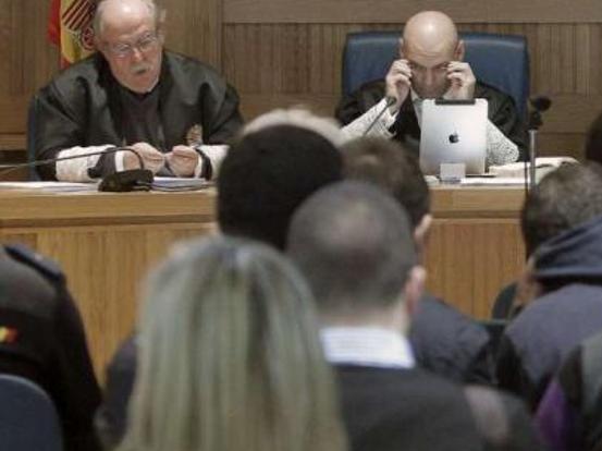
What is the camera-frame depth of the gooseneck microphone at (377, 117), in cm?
1112.1
